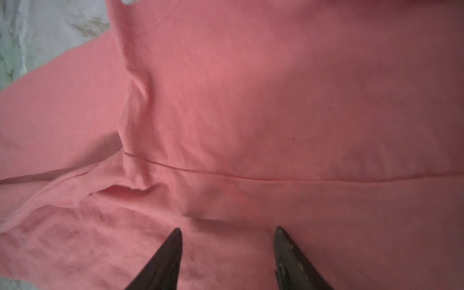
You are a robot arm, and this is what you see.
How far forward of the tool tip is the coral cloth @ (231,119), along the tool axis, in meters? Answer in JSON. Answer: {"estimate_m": 0.036}
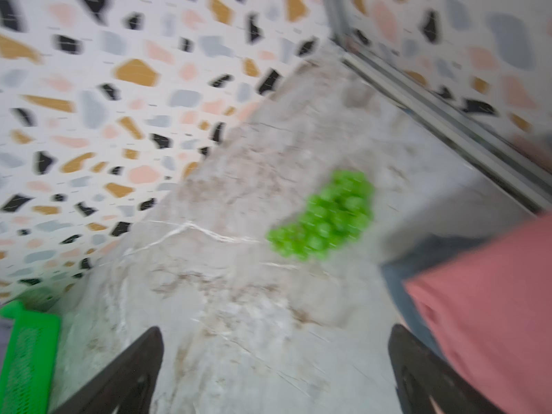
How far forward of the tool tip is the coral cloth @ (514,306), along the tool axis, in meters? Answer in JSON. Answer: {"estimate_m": 0.050}
